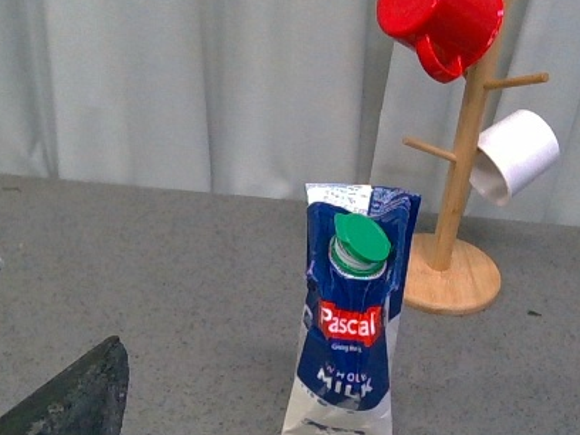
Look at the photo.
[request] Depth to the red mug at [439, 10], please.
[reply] About 39.6 centimeters from the camera.
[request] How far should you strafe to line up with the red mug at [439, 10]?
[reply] Approximately 8.2 centimeters to the right.
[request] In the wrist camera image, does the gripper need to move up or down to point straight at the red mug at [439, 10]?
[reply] It's up.
